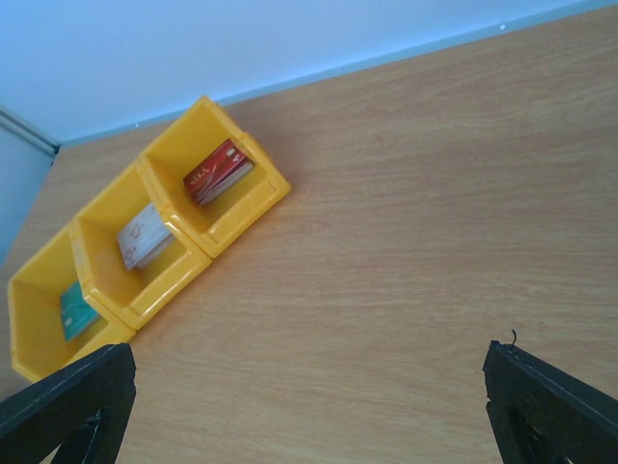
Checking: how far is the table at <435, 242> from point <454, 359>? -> 103 millimeters
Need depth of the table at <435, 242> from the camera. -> 348 millimeters
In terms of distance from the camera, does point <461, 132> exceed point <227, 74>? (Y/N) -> N
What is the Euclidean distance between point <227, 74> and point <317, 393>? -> 472 millimeters
